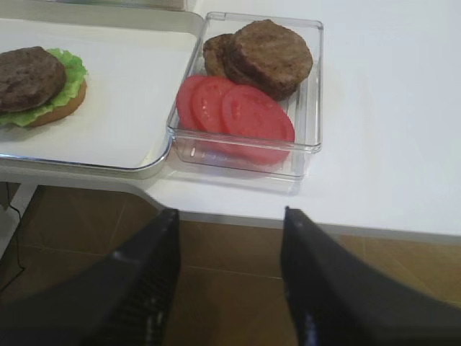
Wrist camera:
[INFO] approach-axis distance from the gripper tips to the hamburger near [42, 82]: 24 cm.
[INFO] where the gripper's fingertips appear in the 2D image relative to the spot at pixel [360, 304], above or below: Above.
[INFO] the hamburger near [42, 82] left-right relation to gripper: Left.
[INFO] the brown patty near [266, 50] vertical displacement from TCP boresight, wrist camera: 5 cm up.
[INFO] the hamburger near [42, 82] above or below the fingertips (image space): Above.
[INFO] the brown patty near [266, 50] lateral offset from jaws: 4 cm right.
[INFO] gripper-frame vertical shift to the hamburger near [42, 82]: 2 cm up.
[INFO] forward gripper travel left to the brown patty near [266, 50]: 29 cm.
